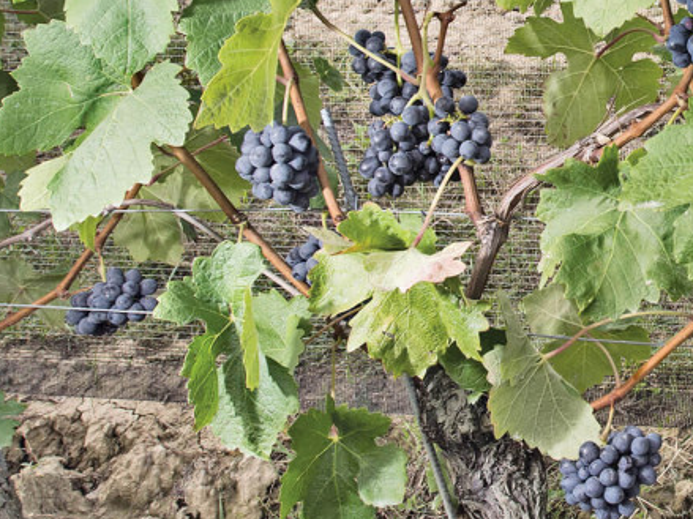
<question>Figure out whether point (621, 60) or point (367, 240) is nearer the camera.</question>
<answer>point (367, 240)</answer>
<question>Estimate the true distance between the grape cluster at (414, 120) and point (621, 60). I need it in meters. Leave out the unit.</question>
<answer>0.211</answer>
<question>What's the depth to the grape cluster at (414, 120)? I need it in meters. Leave out the unit.</question>
<answer>0.836</answer>
<question>Let me know the depth of point (60, 85). I need it in meters. Leave out the unit.</question>
<answer>0.832</answer>
<question>So is point (84, 81) further from the camera than 1 m, would you say?</question>
<answer>No</answer>
<question>Point (367, 240) to point (60, 85), how far? I need it in meters. Leave out the unit.</question>
<answer>0.239</answer>
